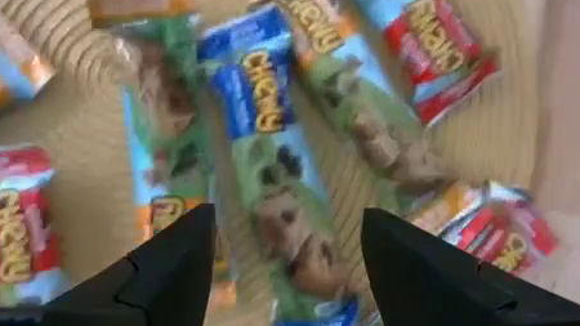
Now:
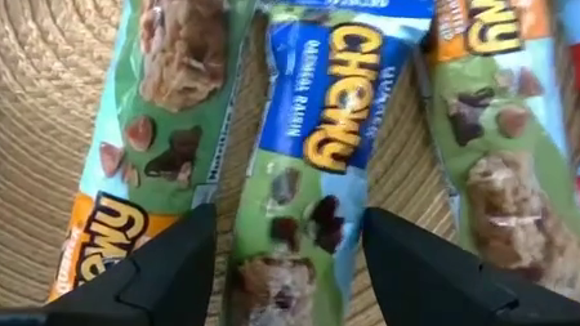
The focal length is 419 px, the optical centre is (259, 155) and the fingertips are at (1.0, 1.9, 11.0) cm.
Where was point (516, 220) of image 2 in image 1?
[379, 138]
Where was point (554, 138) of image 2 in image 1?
[383, 86]
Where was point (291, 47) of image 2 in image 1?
[225, 78]
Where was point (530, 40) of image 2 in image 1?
[346, 38]
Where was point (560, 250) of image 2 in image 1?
[408, 145]
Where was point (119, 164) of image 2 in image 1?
[156, 177]
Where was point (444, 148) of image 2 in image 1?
[330, 115]
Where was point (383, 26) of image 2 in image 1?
[267, 44]
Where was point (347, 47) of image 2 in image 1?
[253, 64]
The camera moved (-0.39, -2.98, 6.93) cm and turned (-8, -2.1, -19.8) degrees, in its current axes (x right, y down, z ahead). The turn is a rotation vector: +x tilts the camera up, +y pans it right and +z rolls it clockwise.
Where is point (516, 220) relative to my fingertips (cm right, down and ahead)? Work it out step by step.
Same point in image 1: (379, 138)
Lens distortion: small
Without the rotation = (379, 138) rotated by (8, 2.1, 19.8) degrees = (405, 125)
Shift in x = 405 − 516 = -111 px
Pixels from centre = 405 − 259 = 146 px
Depth = (focal length × move right − pixels from centre × move ahead) ÷ shift = (419 × (-0.39) − 146 × 6.93) ÷ (-111) = (-163.41 − 1011.78) ÷ (-111) = -1175.19 ÷ (-111) = 10.6 cm
Right of the camera = (x − centre x) × depth ÷ focal length = (516 − 259) × 10.6 ÷ 419 = 6.5 cm
Down from the camera = (y − centre y) × depth ÷ focal length = (220 − 155) × 10.6 ÷ 419 = 1.6 cm
From the fingertips = (right, down, depth) − fingertips = (6.5, 1.6, 10.6) − (1.0, 1.9, 11.0) = (5.5, -0.3, -0.4) cm
Between the fingers? no
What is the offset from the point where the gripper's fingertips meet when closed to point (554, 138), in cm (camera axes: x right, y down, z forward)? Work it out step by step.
Same point in image 1: (383, 86)
Lens distortion: small
Without the rotation = (383, 86) rotated by (8, 2.1, 19.8) degrees = (430, 75)
Shift in x = 430 − 554 = -124 px
Pixels from centre = 430 − 259 = 171 px
Depth = (focal length × move right − pixels from centre × move ahead) ÷ shift = (419 × (-0.39) − 171 × 6.93) ÷ (-124) = (-163.41 − 1185.03) ÷ (-124) = -1348.44 ÷ (-124) = 10.9 cm
Right of the camera = (x − centre x) × depth ÷ focal length = (554 − 259) × 10.9 ÷ 419 = 7.7 cm
Down from the camera = (y − centre y) × depth ÷ focal length = (138 − 155) × 10.9 ÷ 419 = -0.4 cm
From the fingertips = (right, down, depth) − fingertips = (7.7, -0.4, 10.9) − (1.0, 1.9, 11.0) = (6.7, -2.3, -0.1) cm
Between the fingers? no
